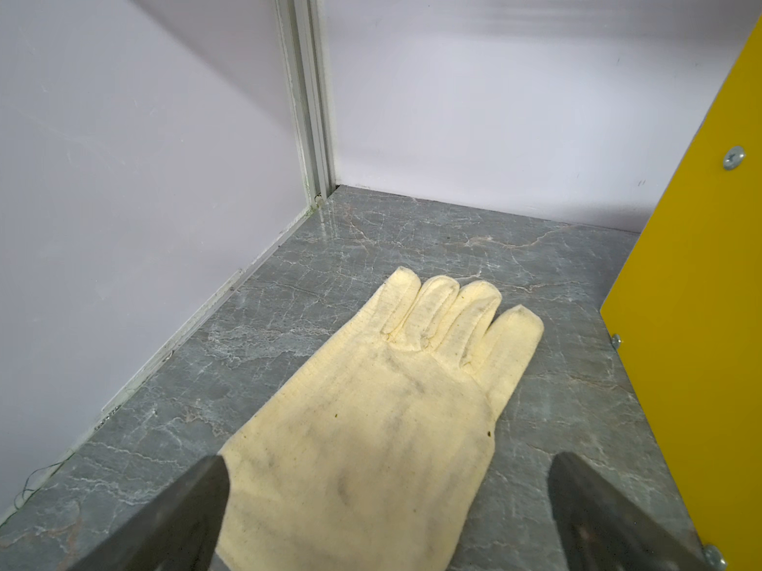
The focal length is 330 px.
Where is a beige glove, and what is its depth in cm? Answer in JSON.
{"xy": [358, 461], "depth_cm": 19.3}
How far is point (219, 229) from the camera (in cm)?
35.2
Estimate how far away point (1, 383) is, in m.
0.210
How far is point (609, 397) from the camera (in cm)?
22.5
